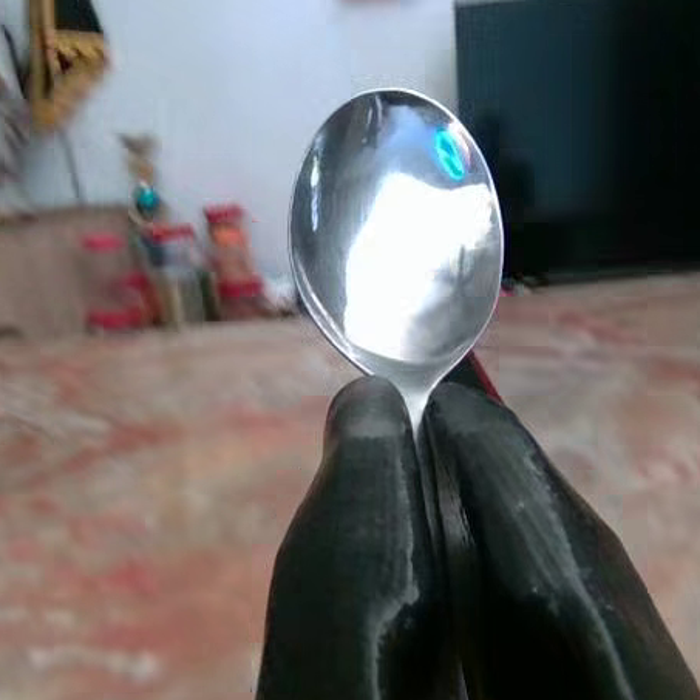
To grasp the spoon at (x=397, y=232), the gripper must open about 4.6 centimetres.
